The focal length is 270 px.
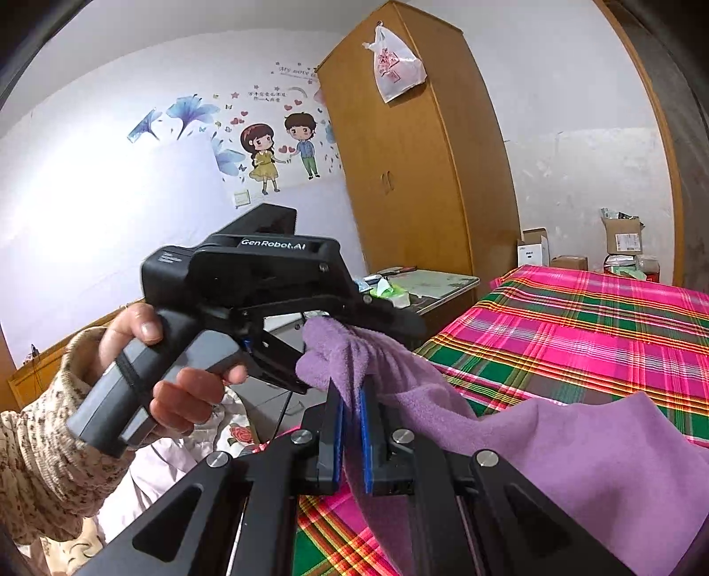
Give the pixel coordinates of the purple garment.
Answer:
(553,448)

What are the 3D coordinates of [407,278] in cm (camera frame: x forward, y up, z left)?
(118.0, 13.6, -24.8)

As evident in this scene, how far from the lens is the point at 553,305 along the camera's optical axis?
1.246 feet

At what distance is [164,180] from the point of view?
1.06 meters

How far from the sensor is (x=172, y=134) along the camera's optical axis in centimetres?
100.1

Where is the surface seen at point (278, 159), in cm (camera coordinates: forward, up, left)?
(135.3, 86.1, 41.5)

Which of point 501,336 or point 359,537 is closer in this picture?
point 359,537

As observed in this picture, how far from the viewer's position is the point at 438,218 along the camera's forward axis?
3.623 feet

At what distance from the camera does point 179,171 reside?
42.88 inches

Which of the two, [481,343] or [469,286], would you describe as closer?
[481,343]

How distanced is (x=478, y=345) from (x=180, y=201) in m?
1.45

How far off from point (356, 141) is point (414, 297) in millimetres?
992

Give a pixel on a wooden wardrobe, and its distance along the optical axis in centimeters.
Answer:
(420, 169), 106.2 centimeters

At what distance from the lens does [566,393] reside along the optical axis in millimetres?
214

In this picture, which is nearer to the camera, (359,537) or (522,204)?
(359,537)

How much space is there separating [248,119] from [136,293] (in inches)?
44.86

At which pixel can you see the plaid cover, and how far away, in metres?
(575, 328), 0.302 metres

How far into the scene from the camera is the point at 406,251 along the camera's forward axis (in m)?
1.37

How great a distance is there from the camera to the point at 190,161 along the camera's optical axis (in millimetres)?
1105

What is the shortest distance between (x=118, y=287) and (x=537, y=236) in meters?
2.22
